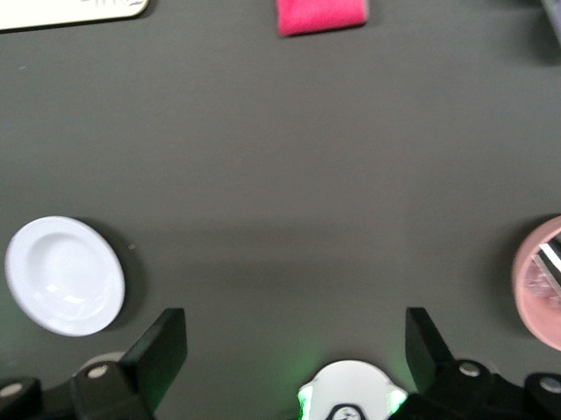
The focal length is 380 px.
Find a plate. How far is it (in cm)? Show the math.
Position in the image: (65, 274)
Opposite edges: (19, 231), (111, 322)
Span in pixels = √((111 − 19)² + (322 − 231)²) = 129 px
True span ≈ 22.8 cm
Depth = focal length × true span / span in pixels = 380 × 22.8 / 129 = 67.2 cm
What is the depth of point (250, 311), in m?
0.653
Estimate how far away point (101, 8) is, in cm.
55.4
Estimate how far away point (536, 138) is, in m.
0.512
